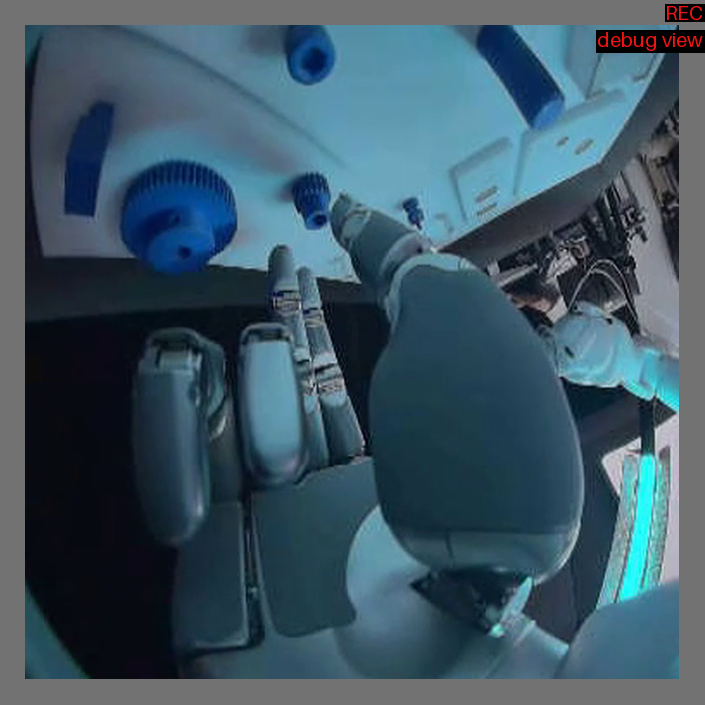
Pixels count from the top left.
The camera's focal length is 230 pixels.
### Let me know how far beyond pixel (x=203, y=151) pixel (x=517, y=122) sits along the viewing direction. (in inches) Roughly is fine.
Approx. 1 inch

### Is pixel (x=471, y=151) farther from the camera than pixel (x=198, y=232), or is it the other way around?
Pixel (x=471, y=151)

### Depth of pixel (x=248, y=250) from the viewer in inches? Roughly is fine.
Approx. 6 inches

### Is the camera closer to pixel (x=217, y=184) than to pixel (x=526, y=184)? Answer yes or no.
Yes

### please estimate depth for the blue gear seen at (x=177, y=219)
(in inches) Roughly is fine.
Approx. 3 inches

